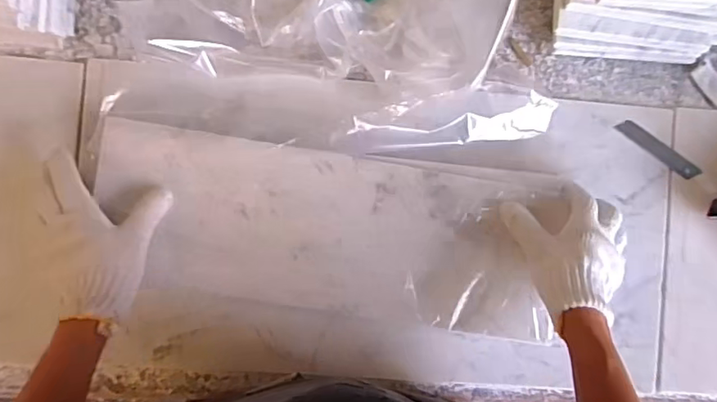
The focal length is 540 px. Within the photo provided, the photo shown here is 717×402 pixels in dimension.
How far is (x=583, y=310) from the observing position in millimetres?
450

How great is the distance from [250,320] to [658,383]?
43.2 cm

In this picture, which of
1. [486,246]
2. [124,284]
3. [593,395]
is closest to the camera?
[593,395]

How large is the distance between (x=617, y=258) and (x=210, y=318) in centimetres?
39.6

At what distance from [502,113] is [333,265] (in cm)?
22.5

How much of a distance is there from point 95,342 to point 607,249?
0.451 metres

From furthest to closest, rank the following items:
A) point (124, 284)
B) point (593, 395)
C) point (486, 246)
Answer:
1. point (486, 246)
2. point (124, 284)
3. point (593, 395)

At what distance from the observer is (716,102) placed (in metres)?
0.588

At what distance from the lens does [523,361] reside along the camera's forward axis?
566 millimetres

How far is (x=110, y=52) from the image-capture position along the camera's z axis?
553 millimetres

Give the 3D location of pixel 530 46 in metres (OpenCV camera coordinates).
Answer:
(0.186, -0.167, 0.581)

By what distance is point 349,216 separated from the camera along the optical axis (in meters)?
0.527

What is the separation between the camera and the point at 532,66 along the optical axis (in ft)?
1.898

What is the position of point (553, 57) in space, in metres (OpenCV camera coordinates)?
(0.211, -0.155, 0.582)

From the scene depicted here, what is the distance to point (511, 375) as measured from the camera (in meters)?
0.556

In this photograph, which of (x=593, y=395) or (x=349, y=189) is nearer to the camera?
(x=593, y=395)

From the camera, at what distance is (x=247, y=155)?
20.35 inches

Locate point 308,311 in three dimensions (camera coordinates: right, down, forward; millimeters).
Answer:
(-49, 111, 538)

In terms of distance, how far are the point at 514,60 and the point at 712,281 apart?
12.43 inches

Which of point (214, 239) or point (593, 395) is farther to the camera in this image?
point (214, 239)

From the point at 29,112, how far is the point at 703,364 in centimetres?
73.3

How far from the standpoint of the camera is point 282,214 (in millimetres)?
520
